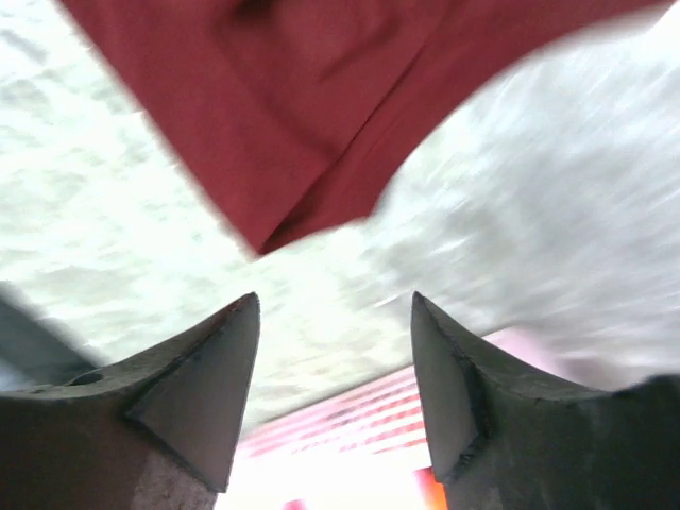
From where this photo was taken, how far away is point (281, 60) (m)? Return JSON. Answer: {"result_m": 0.199}
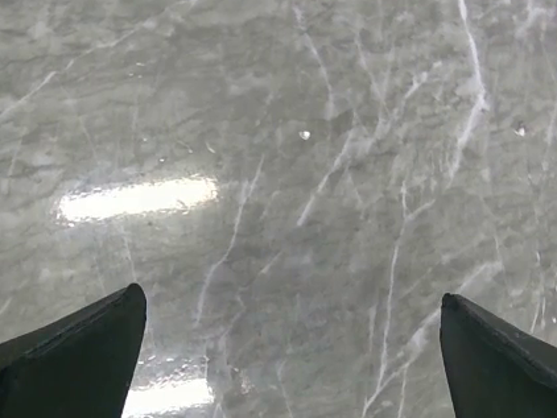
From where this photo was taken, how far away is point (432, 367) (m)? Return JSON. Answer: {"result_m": 0.395}
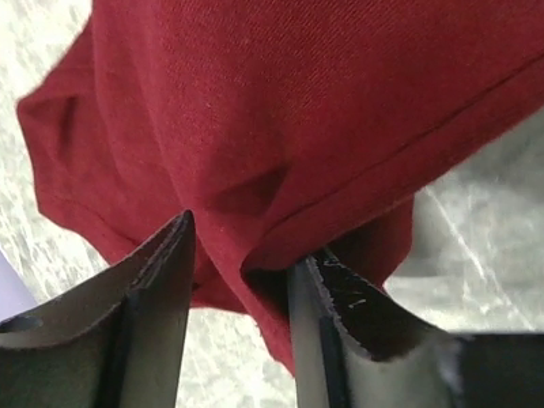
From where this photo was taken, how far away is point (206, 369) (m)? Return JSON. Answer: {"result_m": 0.292}
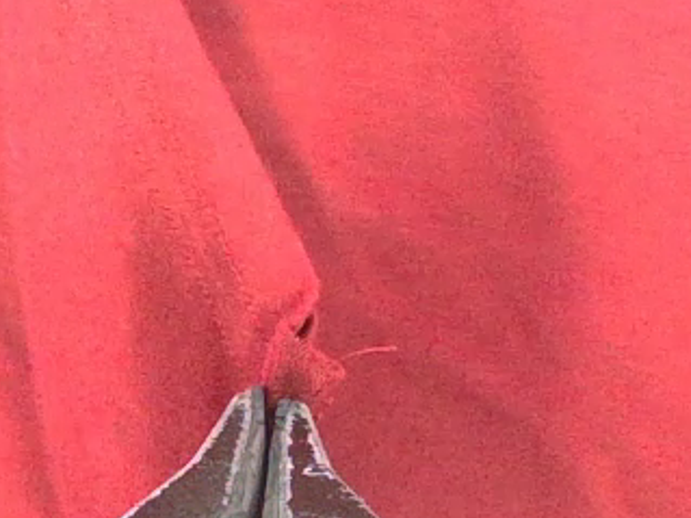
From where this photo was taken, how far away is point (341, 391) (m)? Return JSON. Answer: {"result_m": 0.217}
